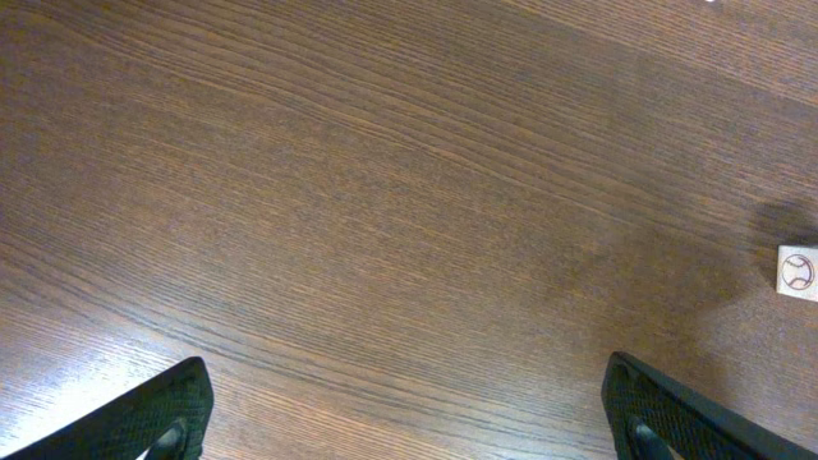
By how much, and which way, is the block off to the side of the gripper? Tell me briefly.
Looks like 23.4 cm right.
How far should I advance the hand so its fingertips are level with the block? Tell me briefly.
About 13.8 cm.
